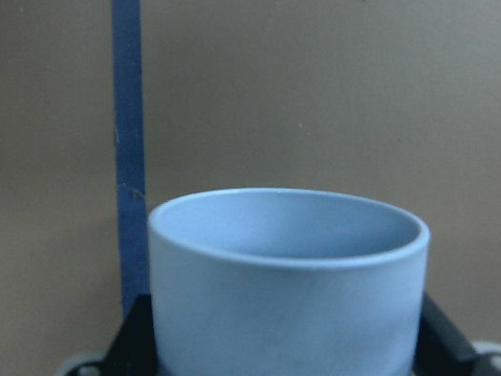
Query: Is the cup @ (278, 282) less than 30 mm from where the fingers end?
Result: no
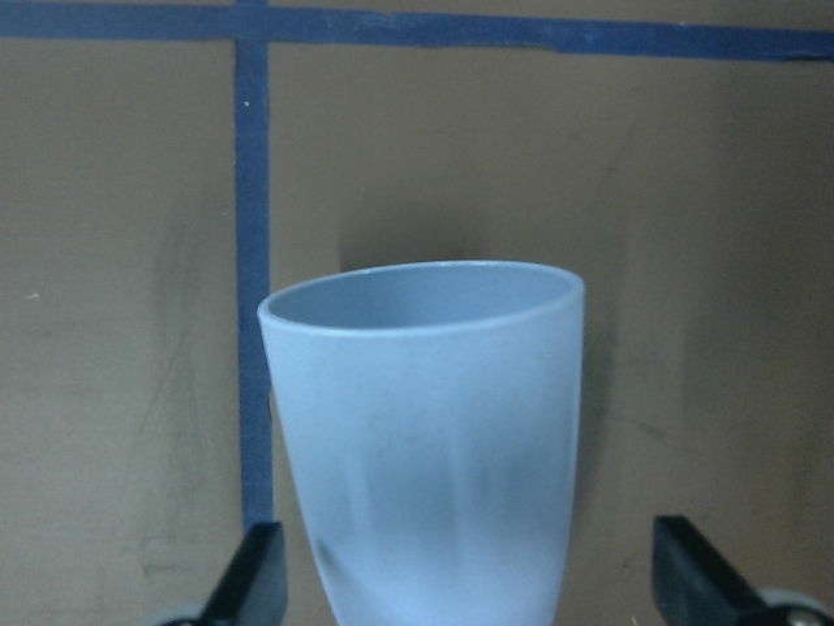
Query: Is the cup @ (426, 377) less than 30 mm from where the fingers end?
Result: no
